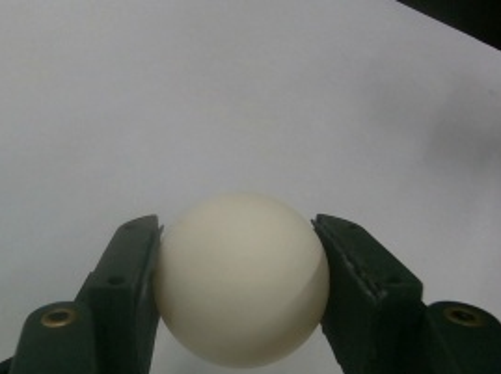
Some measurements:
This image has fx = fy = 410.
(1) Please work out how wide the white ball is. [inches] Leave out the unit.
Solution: 1.3
